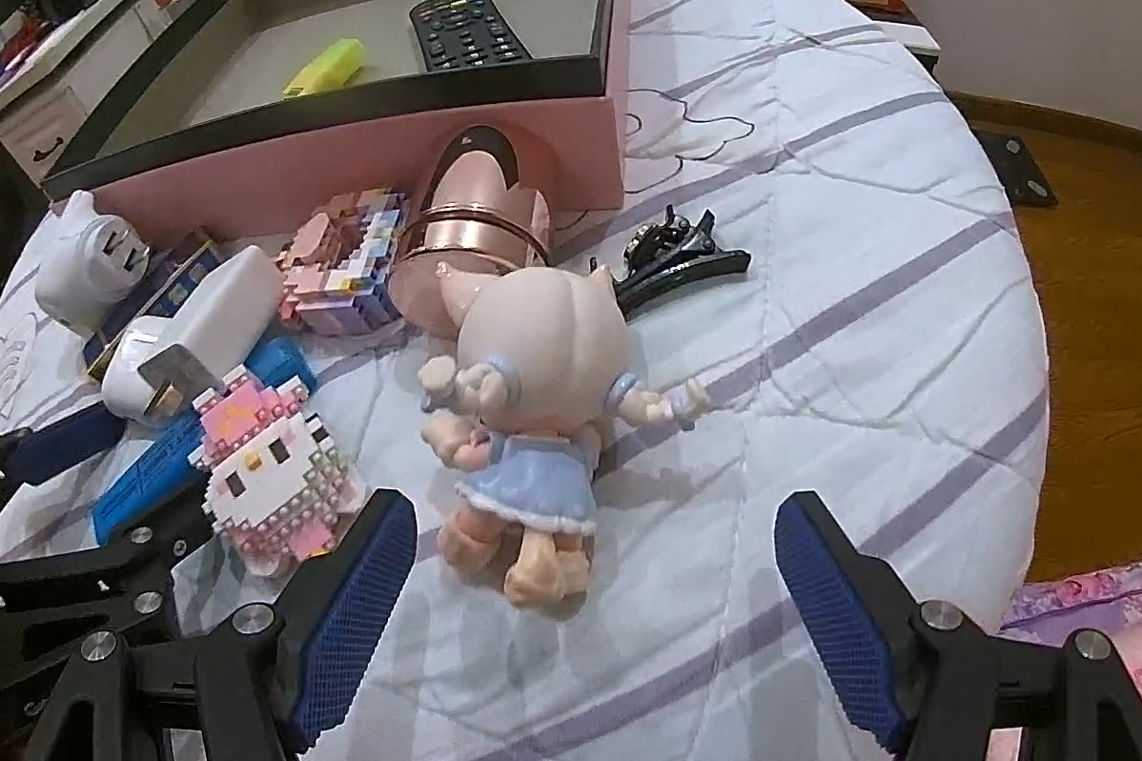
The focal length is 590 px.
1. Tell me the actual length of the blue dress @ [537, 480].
2.8 centimetres
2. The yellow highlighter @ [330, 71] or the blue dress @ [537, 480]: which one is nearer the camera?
the blue dress
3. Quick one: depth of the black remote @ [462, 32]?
24.3 centimetres
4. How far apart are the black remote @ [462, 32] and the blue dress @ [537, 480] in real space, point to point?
21.7 centimetres
